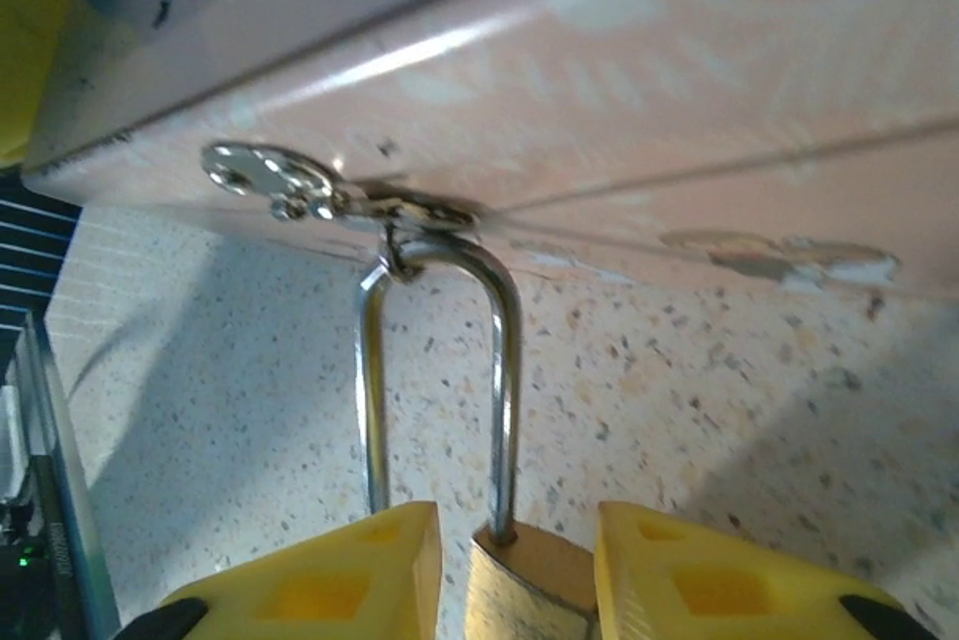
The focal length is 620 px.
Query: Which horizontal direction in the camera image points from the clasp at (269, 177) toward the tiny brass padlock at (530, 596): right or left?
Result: Right.
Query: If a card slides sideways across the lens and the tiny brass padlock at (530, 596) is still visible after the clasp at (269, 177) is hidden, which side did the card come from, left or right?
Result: Left.
